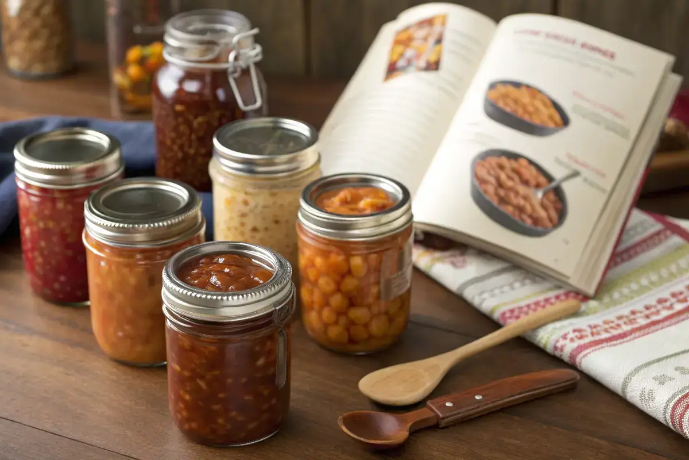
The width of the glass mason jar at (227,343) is 0.069 meters.
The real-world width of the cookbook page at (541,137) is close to 0.139 meters.
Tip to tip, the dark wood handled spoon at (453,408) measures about 0.142 meters.
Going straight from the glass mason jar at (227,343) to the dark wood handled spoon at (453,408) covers 0.146 meters.
